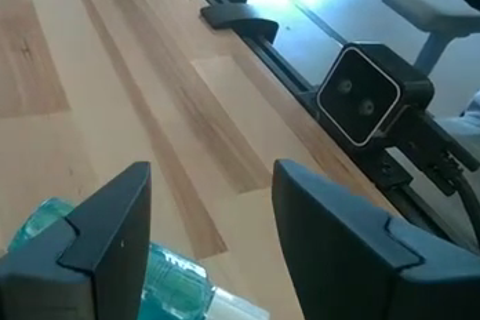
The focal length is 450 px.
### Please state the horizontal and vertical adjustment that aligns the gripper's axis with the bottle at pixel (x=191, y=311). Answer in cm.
0.6 cm left, 5.9 cm down

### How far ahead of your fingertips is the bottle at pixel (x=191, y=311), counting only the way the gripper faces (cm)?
~1.5 cm

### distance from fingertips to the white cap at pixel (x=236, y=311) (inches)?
~2.6 in

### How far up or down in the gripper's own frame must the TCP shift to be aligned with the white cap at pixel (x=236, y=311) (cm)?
6.2 cm down

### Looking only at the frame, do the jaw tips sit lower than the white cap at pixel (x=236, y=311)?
no

